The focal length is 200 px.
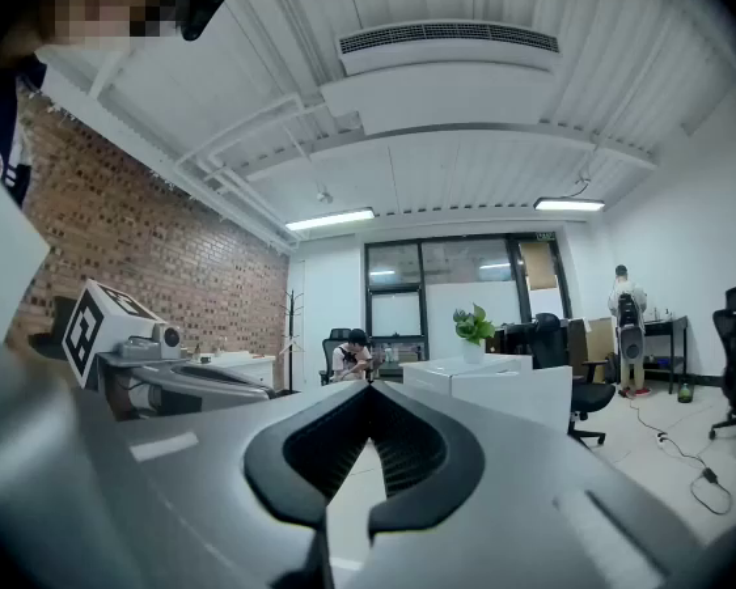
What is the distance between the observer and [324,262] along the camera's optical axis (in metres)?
3.213

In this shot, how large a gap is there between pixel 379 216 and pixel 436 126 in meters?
1.755

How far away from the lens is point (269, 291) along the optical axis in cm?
285.5

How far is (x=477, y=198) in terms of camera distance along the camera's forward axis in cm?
242.0

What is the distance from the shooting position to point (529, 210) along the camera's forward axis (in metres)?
2.414

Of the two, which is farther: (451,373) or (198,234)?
(198,234)

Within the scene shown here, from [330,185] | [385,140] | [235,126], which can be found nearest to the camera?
[235,126]

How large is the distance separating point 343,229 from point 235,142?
80.78 inches

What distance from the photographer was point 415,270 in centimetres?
313.8

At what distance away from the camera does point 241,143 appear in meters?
1.492

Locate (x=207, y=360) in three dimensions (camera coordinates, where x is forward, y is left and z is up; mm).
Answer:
(1454, 1433, -594)

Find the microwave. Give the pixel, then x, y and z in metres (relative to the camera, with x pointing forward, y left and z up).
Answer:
(486, 386), at (0.438, -0.304, -0.241)

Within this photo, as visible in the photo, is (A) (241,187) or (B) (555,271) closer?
(A) (241,187)

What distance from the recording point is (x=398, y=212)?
288.9 centimetres

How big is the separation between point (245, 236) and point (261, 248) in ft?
1.103

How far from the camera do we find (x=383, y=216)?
117.91 inches

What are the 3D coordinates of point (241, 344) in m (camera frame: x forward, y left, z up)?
(2.268, 1.619, -0.649)

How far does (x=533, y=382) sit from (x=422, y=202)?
2.733m
